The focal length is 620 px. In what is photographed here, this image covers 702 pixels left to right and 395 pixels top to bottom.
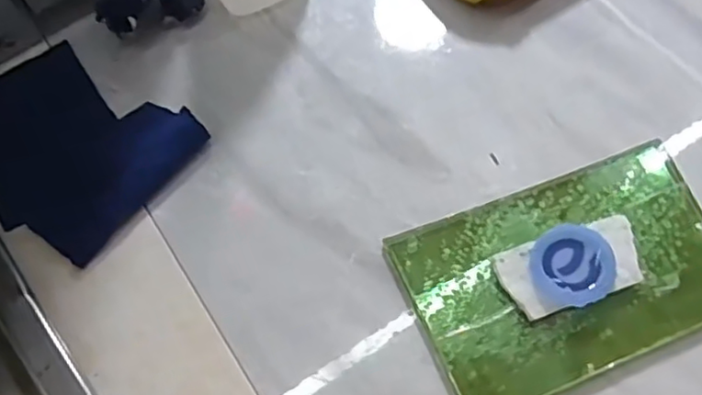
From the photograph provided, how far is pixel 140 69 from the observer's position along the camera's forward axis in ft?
0.841

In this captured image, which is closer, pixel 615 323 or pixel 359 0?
pixel 615 323

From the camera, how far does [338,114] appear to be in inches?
9.57

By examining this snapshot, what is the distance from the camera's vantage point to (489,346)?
0.199m

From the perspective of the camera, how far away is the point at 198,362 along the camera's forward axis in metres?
0.206

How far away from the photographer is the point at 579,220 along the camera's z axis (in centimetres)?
21.6

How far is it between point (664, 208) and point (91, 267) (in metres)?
0.203

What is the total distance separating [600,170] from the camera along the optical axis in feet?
0.730

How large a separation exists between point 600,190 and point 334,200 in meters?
0.094

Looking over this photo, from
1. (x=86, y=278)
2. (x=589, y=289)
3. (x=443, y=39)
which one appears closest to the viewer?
(x=589, y=289)

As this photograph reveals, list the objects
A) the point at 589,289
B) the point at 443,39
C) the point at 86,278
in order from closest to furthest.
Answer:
the point at 589,289
the point at 86,278
the point at 443,39

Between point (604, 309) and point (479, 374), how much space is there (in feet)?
0.153

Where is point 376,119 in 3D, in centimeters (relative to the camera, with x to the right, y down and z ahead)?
(1.0, -2.9, 24.1)

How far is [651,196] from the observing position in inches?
8.56

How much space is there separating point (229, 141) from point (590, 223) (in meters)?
0.135

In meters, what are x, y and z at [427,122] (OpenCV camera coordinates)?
(0.029, -0.028, 0.240)

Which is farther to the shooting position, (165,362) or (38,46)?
(38,46)

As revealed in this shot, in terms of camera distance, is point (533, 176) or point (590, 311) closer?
point (590, 311)

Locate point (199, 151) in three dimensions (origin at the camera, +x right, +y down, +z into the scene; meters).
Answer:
(-0.058, -0.017, 0.238)

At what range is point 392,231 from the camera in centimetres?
22.2

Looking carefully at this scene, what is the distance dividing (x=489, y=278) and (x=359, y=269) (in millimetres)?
44

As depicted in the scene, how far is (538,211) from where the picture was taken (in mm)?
217

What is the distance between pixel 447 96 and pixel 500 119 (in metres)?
0.022
